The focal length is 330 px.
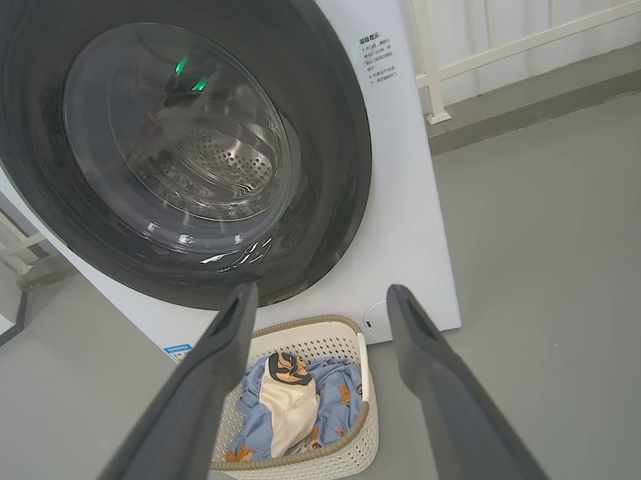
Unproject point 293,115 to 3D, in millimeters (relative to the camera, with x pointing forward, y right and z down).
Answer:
(348, -29, -132)

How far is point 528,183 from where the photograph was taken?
0.860 metres

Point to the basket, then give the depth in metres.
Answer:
(353,453), 0.414 metres

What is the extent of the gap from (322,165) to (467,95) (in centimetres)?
107.8

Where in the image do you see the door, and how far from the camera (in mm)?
[6,100], 348 mm

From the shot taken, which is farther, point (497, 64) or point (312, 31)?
point (497, 64)

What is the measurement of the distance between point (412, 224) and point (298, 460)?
0.325 meters

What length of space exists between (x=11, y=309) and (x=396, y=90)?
1764mm

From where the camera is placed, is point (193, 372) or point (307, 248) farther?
point (307, 248)

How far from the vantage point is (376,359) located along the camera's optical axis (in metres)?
0.602

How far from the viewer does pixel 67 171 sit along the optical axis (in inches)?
16.49

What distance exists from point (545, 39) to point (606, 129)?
0.339 m

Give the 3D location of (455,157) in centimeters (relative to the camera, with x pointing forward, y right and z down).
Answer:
(109.6, 44.1, -27.1)

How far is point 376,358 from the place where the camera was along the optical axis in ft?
1.985

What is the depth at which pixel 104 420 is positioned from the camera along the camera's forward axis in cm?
72.4

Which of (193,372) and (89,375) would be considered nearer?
(193,372)

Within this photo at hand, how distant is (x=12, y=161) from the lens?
389 mm

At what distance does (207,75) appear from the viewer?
0.376m

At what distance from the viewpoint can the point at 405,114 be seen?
36.5 cm
